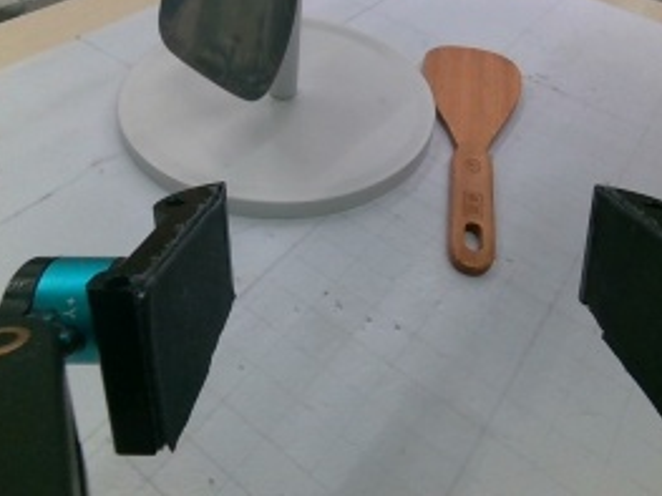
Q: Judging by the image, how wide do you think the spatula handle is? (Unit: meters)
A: 0.023 m
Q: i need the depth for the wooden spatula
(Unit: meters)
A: 0.409 m
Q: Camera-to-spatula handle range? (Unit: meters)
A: 0.305 m
